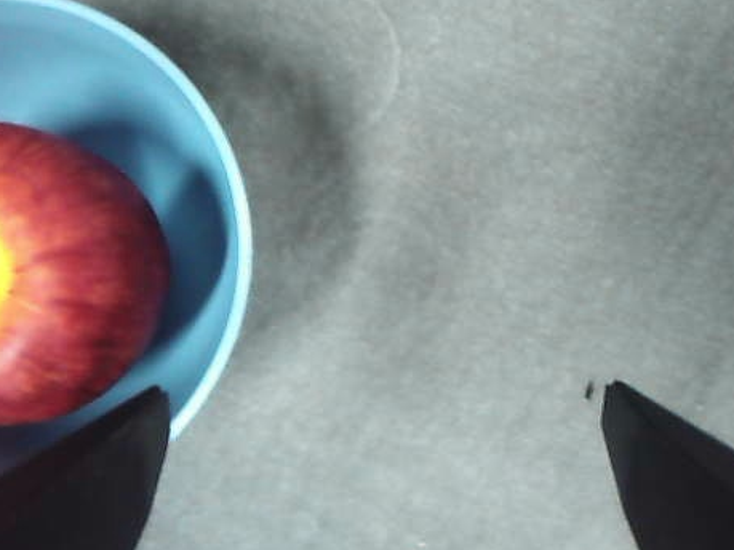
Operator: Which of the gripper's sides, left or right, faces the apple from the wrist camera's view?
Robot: Left.
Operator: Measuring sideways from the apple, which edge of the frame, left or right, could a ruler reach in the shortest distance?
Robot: Left.
